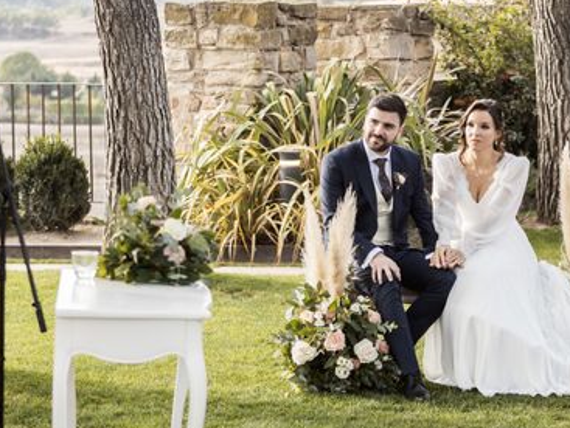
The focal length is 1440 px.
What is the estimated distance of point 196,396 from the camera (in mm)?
4209

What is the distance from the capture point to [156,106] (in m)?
9.51

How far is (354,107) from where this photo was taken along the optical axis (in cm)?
1075

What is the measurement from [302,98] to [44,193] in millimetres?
2238

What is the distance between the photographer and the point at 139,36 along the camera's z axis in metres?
9.45

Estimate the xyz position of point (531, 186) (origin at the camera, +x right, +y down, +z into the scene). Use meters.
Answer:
(2.22, -0.24, 12.99)

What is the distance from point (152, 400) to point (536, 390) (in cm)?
170

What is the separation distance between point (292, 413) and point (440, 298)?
97 cm

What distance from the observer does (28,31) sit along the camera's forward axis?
29.7m

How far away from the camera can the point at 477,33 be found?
14.3 metres

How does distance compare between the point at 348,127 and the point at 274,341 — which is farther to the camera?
the point at 348,127

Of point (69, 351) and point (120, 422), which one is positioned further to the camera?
point (120, 422)

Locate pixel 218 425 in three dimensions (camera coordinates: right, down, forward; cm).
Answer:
(-27, 87, 592)

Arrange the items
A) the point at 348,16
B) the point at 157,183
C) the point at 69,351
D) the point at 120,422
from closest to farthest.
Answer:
1. the point at 69,351
2. the point at 120,422
3. the point at 157,183
4. the point at 348,16

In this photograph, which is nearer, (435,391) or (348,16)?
(435,391)

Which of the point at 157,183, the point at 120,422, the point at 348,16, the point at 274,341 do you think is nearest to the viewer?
the point at 120,422

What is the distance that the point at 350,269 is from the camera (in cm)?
664

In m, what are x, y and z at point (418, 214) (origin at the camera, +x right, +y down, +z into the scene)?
(0.63, 0.00, 6.77)

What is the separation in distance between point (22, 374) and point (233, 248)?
3.67m

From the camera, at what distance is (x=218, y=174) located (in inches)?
414

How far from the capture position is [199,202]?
10.6 metres

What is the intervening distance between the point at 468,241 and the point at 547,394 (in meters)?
0.84

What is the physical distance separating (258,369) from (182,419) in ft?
4.37
